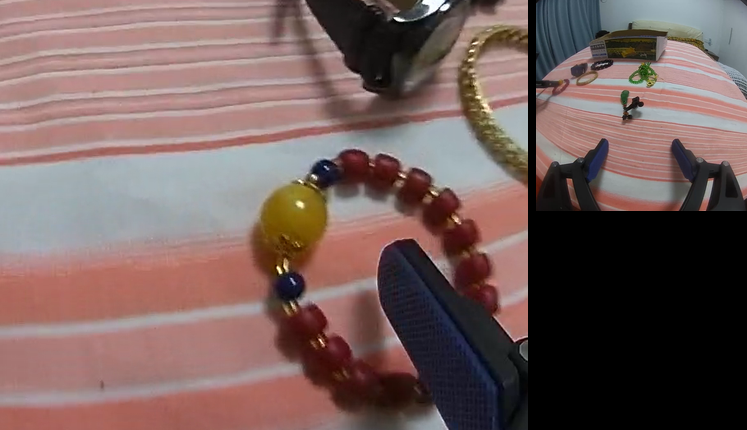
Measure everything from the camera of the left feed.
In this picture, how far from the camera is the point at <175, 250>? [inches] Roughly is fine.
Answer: approximately 5 inches
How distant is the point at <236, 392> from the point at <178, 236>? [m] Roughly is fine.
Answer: approximately 0.04 metres
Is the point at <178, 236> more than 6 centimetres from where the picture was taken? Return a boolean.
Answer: true
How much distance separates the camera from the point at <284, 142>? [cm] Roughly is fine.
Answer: approximately 14 centimetres
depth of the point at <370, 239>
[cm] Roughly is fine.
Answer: approximately 14 centimetres
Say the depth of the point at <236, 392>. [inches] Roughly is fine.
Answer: approximately 5 inches
